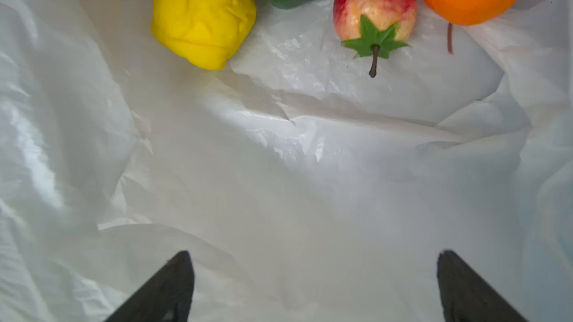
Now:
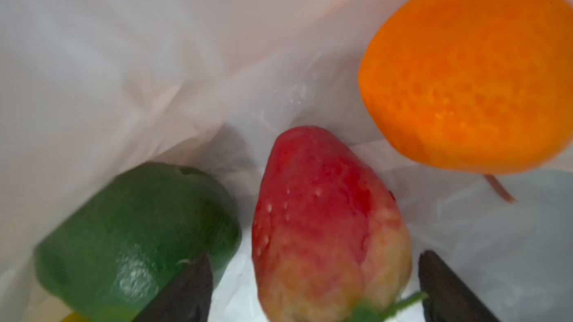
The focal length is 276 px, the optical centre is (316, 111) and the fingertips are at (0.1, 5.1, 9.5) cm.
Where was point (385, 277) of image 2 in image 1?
[406, 25]
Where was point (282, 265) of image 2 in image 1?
out of view
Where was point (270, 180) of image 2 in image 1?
out of view
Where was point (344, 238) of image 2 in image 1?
out of view
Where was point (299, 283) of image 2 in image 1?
[378, 1]
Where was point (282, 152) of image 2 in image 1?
out of view
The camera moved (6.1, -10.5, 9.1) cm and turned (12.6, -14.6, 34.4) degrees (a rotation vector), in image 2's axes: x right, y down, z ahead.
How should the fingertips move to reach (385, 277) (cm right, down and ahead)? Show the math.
Same point in image 1: (406, 25)
Lens distortion: small
With the camera's turn undone = (406, 25) rotated by (-12.6, 14.6, -34.4) degrees = (427, 23)
Disparity in y = 23 − 277 = -254 px
Pixels from centre = 23 − 111 = -88 px
Depth = (focal length × move down − pixels from centre × move ahead) ÷ disparity = (276 × (-10.5) − (-88) × 9.1) ÷ (-254) = (-2898 − (-800.8)) ÷ (-254) = -2097.2 ÷ (-254) = 8.3 cm
Right of the camera ≈ 2.1 cm
Down from the camera ≈ 4.7 cm
Offset = (right, down, depth) − fingertips = (2.1, 4.7, 8.3) − (0.1, 5.1, 9.5) = (2.0, -0.4, -1.2) cm
If I closed now, would that point be between the fingertips? maybe
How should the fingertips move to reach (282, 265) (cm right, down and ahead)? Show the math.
Same point in image 1: out of view, so can't triangulate
Depth ≈ 8.3 cm
Right of the camera ≈ -1.0 cm
Down from the camera ≈ 4.4 cm
Offset = (right, down, depth) − fingertips = (-1.0, 4.4, 8.3) − (0.1, 5.1, 9.5) = (-1.1, -0.7, -1.2) cm
If I closed now, would that point be between the fingertips? maybe
